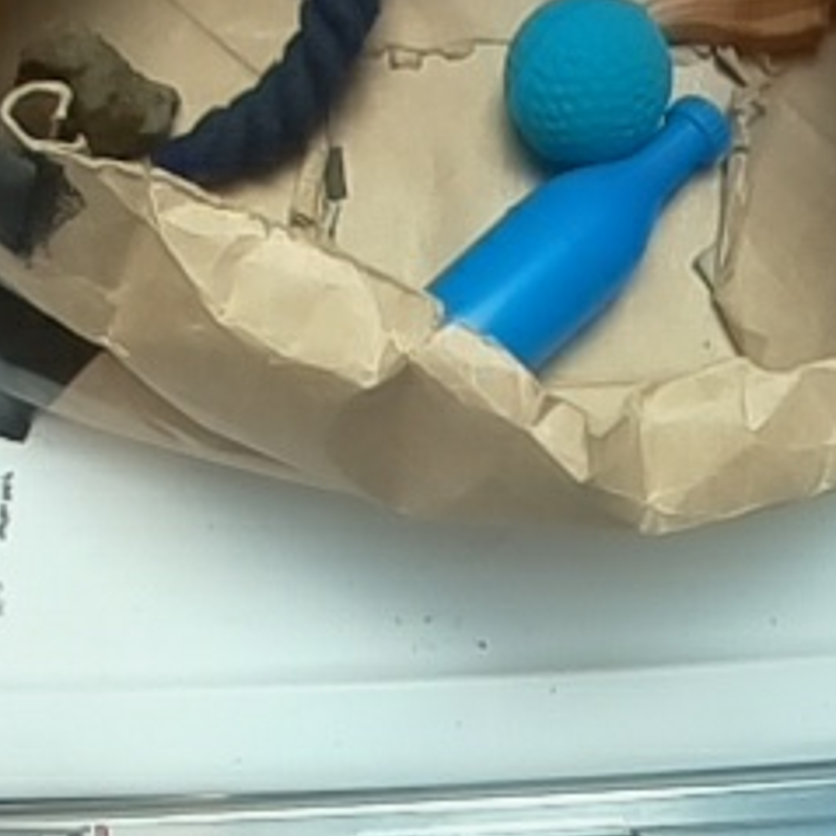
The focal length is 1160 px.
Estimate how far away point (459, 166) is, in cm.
30.0
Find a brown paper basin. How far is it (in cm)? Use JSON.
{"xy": [337, 348], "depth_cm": 18.5}
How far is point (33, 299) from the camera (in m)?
0.204
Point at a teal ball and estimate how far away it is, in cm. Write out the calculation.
Position in the image: (592, 75)
Edge pixels: (507, 91), (669, 64)
Span in pixels = √((669 - 507)² + (91 - 64)²) = 164 px
Physical span ≈ 4.0 cm
Depth = focal length × physical span / span in pixels = 1160 × 4.0 / 164 = 28.3 cm
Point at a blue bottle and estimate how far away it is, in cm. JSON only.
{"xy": [578, 236], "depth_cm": 27.8}
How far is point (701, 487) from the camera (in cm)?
19.0
